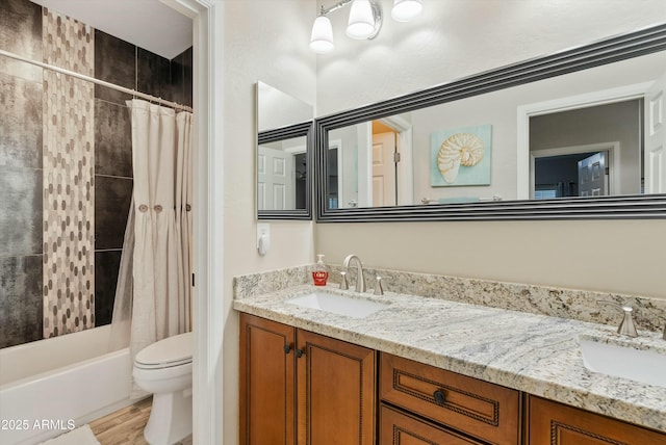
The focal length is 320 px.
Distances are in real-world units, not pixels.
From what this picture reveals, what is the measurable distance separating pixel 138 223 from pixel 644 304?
255cm

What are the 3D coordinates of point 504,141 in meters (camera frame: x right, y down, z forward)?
(0.71, -0.33, 1.32)

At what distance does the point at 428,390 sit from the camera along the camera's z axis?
2.96ft

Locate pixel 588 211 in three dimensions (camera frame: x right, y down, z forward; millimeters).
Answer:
(914, -39, 1137)

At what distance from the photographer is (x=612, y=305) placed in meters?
1.05

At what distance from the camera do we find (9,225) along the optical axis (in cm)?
197

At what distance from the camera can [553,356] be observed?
86 centimetres

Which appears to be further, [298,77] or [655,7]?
[298,77]

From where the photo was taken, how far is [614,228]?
1102mm

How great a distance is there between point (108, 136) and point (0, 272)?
112 centimetres

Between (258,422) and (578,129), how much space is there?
68.1 inches

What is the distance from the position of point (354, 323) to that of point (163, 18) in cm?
239

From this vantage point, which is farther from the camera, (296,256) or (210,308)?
(296,256)

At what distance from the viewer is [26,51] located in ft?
6.66

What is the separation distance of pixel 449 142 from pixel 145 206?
6.33ft

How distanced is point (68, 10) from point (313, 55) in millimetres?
1704

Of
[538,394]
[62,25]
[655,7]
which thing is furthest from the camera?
[62,25]

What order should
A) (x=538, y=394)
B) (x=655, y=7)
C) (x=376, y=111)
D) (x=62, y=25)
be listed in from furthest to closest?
1. (x=62, y=25)
2. (x=376, y=111)
3. (x=655, y=7)
4. (x=538, y=394)

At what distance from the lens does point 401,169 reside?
1606 millimetres

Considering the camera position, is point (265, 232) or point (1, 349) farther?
point (1, 349)

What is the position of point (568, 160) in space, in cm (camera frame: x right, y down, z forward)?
(88, -23, 119)

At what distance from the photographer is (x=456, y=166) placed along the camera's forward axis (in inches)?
56.6

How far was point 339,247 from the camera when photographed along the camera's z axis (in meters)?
1.84
